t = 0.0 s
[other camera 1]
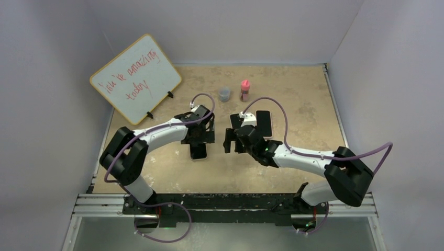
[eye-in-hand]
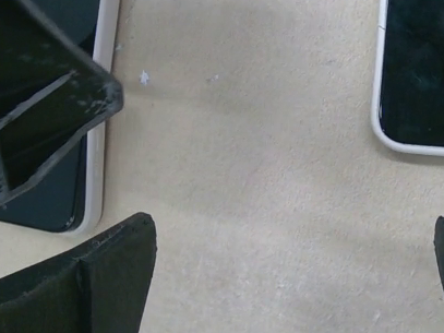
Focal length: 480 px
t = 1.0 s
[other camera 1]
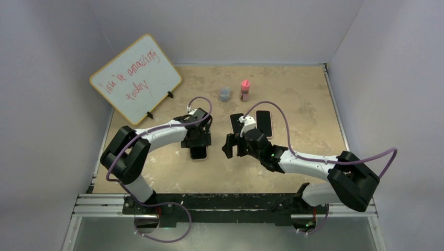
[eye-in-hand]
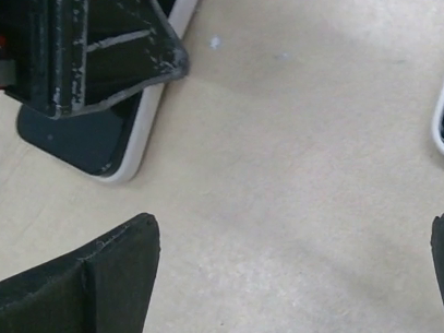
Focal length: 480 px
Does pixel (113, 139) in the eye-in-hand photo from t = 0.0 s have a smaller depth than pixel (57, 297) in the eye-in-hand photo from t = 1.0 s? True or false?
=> False
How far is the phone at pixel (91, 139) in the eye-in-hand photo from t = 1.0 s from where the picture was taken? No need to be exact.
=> 25 cm
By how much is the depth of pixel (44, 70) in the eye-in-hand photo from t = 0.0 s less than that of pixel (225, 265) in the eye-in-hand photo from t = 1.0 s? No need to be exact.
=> 5 cm
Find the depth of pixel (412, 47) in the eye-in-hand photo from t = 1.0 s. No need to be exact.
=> 19 cm
